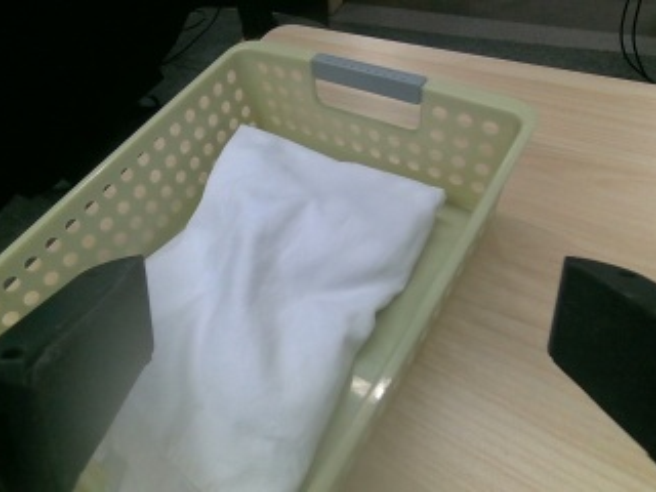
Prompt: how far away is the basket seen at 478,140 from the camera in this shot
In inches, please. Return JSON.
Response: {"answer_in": 10.2}

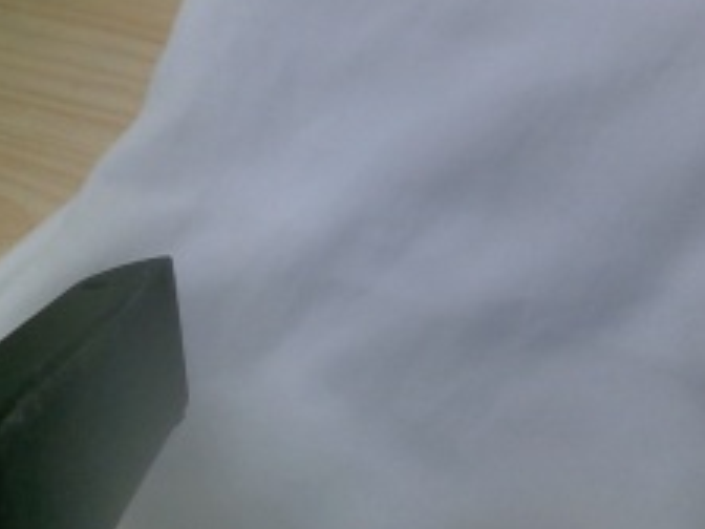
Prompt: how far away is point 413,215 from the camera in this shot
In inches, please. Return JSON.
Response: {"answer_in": 5.2}

